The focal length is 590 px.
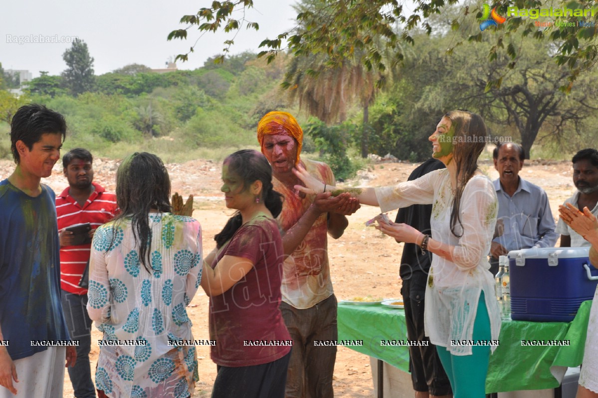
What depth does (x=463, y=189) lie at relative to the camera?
2.93 m

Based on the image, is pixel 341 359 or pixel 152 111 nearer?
pixel 341 359

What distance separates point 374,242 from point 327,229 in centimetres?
946

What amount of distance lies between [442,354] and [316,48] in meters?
3.15

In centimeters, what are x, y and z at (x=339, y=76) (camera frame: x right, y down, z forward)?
(178, -542, 2623)

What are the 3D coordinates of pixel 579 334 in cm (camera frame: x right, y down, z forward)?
(162, 78, 343)

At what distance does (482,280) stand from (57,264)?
2080 millimetres

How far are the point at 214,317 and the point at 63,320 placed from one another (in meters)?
0.83

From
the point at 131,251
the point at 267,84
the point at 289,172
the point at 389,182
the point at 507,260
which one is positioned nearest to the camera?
the point at 131,251

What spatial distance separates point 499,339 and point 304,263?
54.8 inches

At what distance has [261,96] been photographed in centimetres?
4888

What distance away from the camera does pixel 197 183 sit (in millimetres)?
21078

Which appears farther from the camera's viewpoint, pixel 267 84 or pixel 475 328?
pixel 267 84

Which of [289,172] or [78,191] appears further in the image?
[78,191]

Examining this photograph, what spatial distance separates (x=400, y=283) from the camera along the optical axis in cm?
947

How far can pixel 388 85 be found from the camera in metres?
27.0

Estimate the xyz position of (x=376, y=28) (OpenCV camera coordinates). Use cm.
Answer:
(71, -155, 541)

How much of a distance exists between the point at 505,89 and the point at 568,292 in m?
24.4

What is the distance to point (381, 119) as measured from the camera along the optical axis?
31766 mm

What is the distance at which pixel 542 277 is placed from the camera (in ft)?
11.7

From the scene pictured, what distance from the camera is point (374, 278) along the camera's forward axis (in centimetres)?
1023

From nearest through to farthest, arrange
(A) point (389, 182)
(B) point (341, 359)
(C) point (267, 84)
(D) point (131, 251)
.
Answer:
1. (D) point (131, 251)
2. (B) point (341, 359)
3. (A) point (389, 182)
4. (C) point (267, 84)

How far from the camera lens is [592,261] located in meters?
3.21
